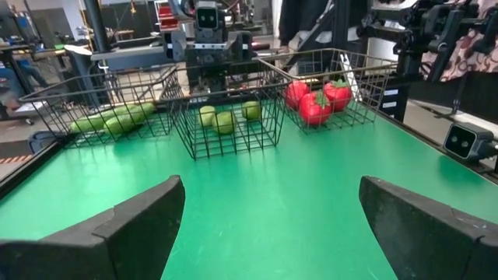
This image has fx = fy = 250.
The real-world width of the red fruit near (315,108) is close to 6.8 centimeters.
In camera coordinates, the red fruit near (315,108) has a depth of 53.4 centimeters.
